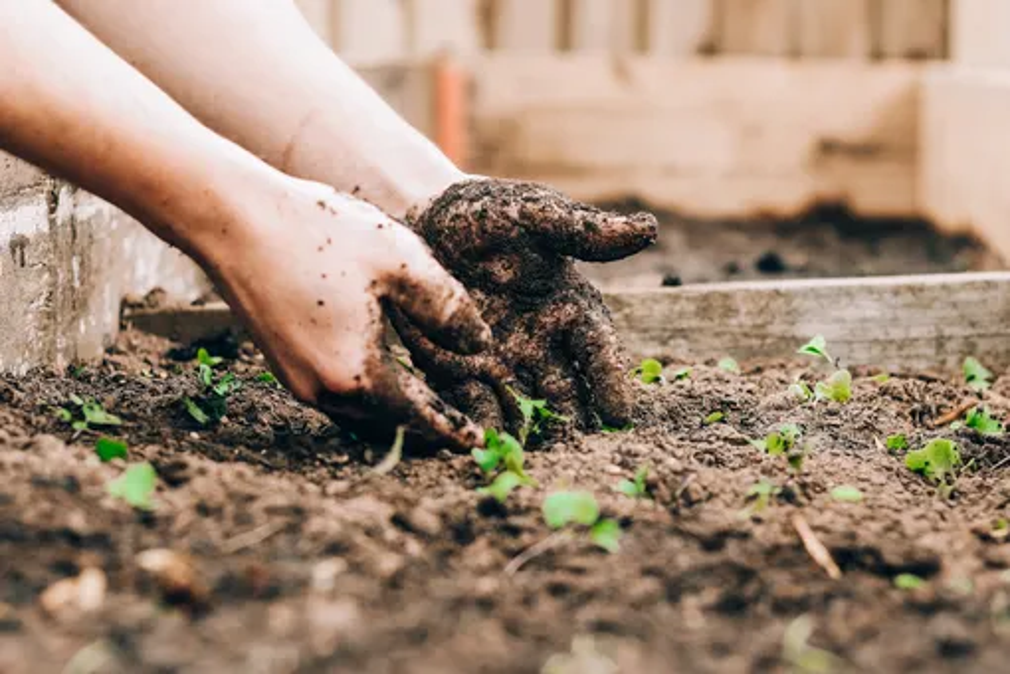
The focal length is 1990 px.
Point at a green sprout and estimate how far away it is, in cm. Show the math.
Location: (581, 516)
Opposite edges: (545, 498), (618, 540)
Apparent size = √((618 - 545)² + (540 - 498)²) = 84 px
True size ≈ 4.5 cm
Distance = focal length · true size / apparent size = 1990 · 4.5 / 84 = 106.6 cm
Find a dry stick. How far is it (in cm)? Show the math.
Location: (537, 552)
Opposite edges: (505, 569), (569, 532)
Apparent size = √((569 - 505)² + (569 - 532)²) = 74 px
True size ≈ 4.0 cm
Distance = focal length · true size / apparent size = 1990 · 4.0 / 74 = 107.6 cm
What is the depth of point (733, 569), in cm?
106.2
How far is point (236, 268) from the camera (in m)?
1.21
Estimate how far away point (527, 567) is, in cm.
106.0
